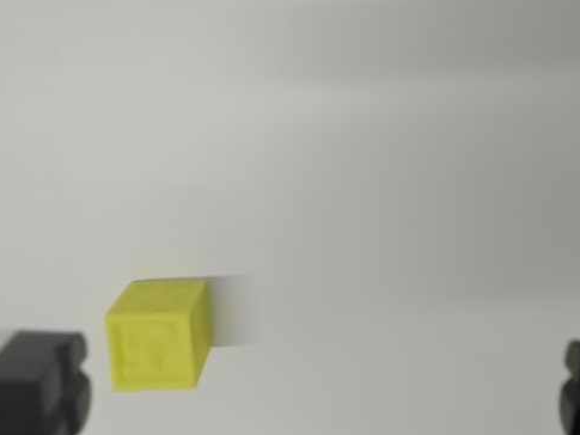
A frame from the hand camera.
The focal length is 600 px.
**Report the depth value at the yellow cube at 158,335. In m, please. Round it. Format: JSON**
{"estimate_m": 0.40}

**Report the depth value at the white table at 417,142. In m, please. Round it. Format: JSON**
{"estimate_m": 0.41}

**Report the depth value at the spot at 410,341. In m, please. Round it. Format: JSON**
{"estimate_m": 0.44}

